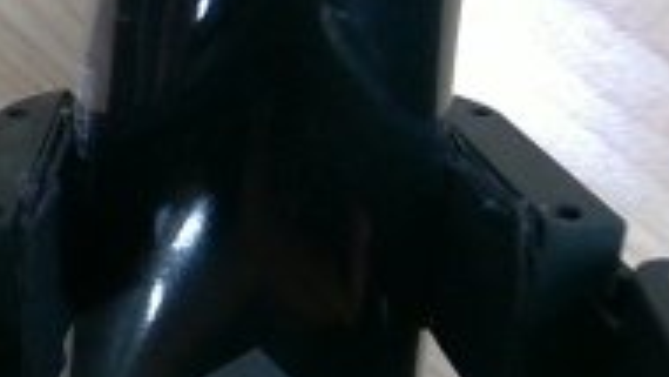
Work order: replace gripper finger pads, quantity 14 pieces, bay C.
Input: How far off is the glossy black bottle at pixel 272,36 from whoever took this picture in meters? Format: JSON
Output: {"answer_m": 0.070}
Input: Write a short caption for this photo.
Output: Shiny dark object between gripper fingers
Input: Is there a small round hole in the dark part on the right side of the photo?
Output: Yes, there is.
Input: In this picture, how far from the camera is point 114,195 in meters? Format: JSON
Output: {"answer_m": 0.075}
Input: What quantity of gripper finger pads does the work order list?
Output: 14 pieces
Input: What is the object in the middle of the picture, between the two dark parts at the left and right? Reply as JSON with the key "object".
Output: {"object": "glossy, dark, rounded object, possibly a bottle"}
